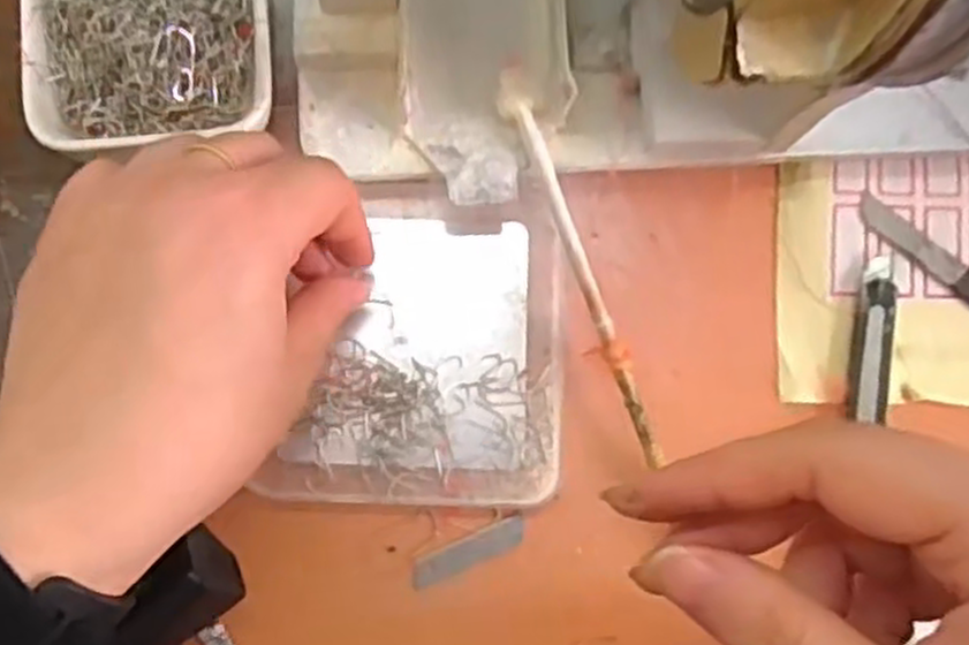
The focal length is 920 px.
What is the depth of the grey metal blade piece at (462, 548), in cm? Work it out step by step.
Endpoints: (412, 580), (525, 525)
True size ≈ 4.2 cm
Apparent size = √((525 - 412)² + (580 - 525)²) = 126 px
Depth = focal length · true size / apparent size = 920 · 4.2 / 126 = 30.7 cm
